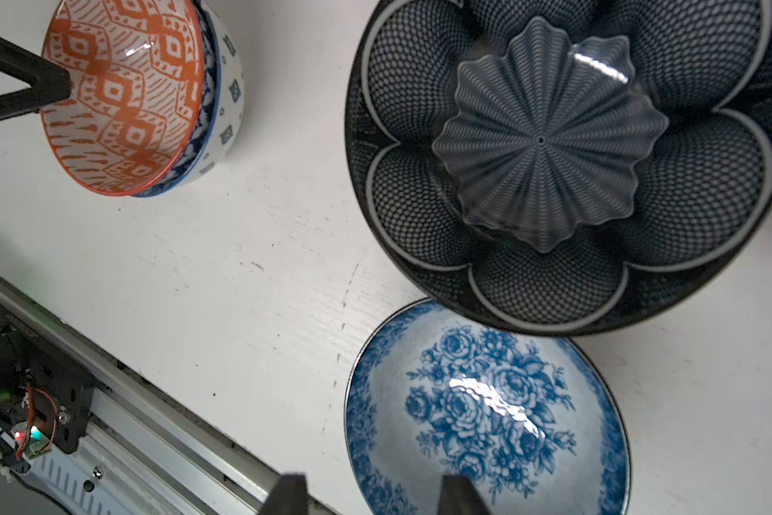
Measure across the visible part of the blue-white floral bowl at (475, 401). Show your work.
Real size ≈ 11.5 cm
Opposite edges: (345, 411), (629, 493)
Apparent size = √((629 − 345)² + (493 − 411)²) = 296 px
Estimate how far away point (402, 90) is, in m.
0.155
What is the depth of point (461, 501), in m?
0.084
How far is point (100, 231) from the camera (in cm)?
35.1
